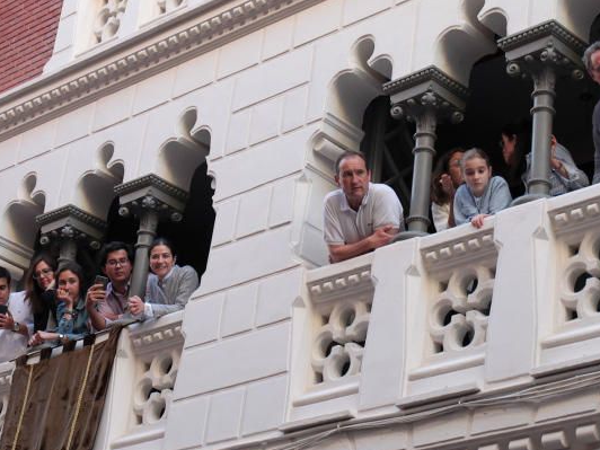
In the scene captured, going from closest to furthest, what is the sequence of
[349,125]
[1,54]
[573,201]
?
[573,201], [349,125], [1,54]

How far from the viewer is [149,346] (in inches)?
509

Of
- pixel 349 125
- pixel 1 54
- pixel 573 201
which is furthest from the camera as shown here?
pixel 1 54

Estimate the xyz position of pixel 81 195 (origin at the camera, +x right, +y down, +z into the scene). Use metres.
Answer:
(-1.90, -0.26, 14.53)

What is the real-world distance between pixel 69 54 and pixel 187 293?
3271 millimetres

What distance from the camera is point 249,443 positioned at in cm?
1141

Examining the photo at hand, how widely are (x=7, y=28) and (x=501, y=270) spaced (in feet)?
25.3

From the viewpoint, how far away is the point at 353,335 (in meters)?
11.4

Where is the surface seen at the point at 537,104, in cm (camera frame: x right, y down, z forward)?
(159, -81, 1104)

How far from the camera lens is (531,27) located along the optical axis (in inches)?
440

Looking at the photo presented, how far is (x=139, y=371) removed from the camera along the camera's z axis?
1301 cm

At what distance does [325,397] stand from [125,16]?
17.0ft

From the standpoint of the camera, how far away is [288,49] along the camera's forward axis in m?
13.1

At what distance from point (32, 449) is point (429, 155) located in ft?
13.1

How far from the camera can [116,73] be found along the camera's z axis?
14.5 m

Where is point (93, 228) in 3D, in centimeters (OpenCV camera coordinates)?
(-181, 3, 1457)

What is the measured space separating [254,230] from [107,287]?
1.89m

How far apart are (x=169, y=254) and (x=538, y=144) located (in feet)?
11.7

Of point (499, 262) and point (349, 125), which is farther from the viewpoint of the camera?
point (349, 125)

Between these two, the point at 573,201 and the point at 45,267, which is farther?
the point at 45,267

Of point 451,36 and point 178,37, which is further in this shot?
point 178,37

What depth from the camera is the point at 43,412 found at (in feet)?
43.6

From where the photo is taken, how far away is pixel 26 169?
15.1 meters
